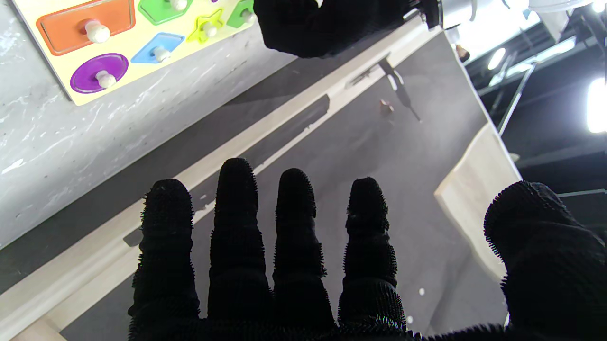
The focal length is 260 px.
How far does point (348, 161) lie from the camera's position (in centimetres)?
73.7

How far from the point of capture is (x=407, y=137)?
2.821ft

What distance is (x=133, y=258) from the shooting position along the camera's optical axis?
468 mm

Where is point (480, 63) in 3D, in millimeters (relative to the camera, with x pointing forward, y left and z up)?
(4463, -3145, 1919)

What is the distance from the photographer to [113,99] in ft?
0.891

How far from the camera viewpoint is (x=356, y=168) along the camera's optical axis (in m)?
0.747

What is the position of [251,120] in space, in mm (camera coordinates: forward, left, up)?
(616, 114, 126)

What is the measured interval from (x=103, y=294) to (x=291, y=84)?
1.948ft

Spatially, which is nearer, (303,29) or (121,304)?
(303,29)

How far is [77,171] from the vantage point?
35.4 cm

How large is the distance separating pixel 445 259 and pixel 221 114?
845mm

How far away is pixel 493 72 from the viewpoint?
14.206 ft

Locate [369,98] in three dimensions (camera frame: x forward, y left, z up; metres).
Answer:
(0.801, -0.216, 0.231)

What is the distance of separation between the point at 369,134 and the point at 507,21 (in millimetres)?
4801

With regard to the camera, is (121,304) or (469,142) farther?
(469,142)

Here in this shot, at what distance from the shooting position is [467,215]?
964mm

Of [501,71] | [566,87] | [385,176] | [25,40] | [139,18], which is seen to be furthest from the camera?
[501,71]

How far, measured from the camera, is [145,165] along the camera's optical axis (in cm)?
49.9

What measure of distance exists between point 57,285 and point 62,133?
306 mm

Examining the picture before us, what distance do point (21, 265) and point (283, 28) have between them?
52.5cm

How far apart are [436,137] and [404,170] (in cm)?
21.8

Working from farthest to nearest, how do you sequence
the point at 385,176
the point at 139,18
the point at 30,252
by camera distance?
the point at 385,176
the point at 30,252
the point at 139,18

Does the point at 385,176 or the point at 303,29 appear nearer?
the point at 303,29
